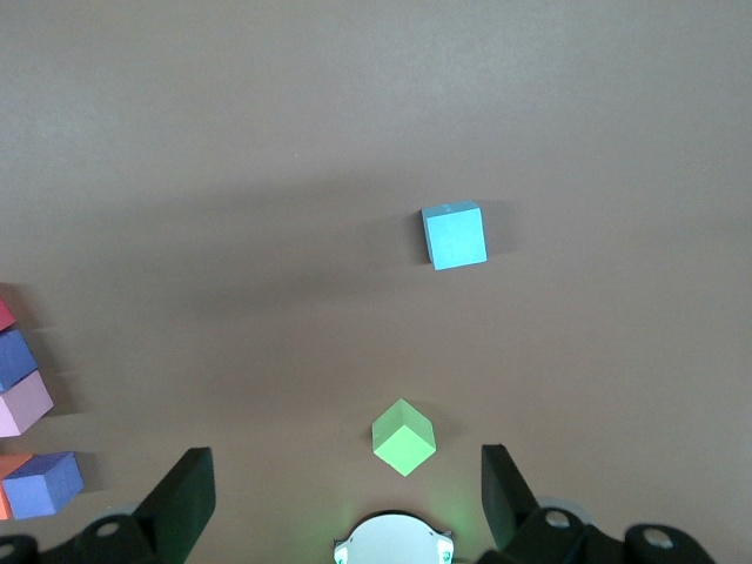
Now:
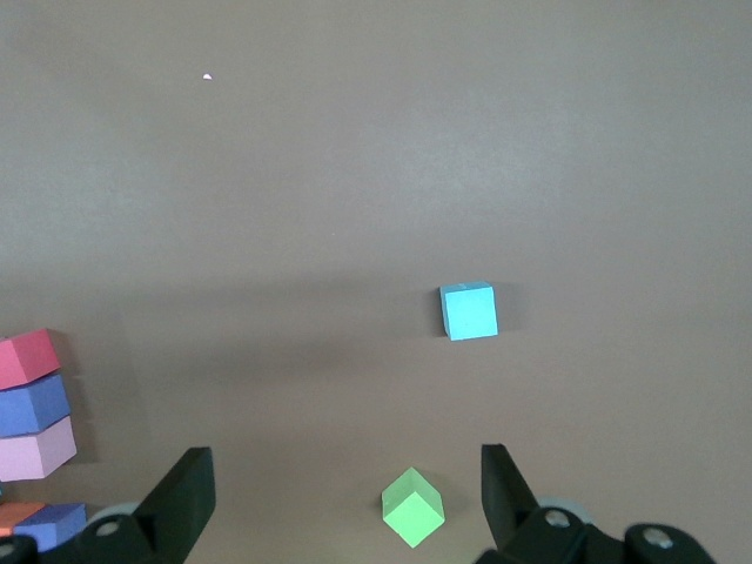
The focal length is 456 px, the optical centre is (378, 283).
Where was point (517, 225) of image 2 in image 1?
[508, 132]
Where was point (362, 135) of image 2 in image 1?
[319, 30]
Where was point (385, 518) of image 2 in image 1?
[376, 451]
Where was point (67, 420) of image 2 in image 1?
[36, 374]
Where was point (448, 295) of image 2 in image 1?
[431, 220]
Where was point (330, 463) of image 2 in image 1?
[317, 399]
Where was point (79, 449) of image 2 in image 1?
[55, 402]
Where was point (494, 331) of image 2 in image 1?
[482, 258]
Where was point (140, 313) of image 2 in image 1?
[92, 258]
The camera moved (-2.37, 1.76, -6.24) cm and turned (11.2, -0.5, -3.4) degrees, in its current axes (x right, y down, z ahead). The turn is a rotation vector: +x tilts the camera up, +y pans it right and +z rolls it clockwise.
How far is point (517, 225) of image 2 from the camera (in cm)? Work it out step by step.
In image 1: (508, 132)
Lens distortion: small
Corrected for the turn = (508, 132) rotated by (-11.2, 0.5, 3.4) degrees = (513, 233)
Parallax in y = 233 - 225 = 8 px, too small to triangulate
Estimated depth ≈ 59.6 cm
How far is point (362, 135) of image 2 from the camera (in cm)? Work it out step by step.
In image 1: (319, 30)
Lens distortion: small
Corrected for the turn = (319, 30) rotated by (-11.2, 0.5, 3.4) degrees = (339, 134)
Parallax in x = 339 - 362 = -23 px
Pixels from centre = 339 - 378 = -39 px
Depth = (focal length · move right - pixels from centre · move ahead) / parallax = (456 · (-2.37) - (-39) · (-6.24)) / (-23) = (-1080.72 - 243.36) / (-23) = -1324.08 / (-23) = 57.6 cm
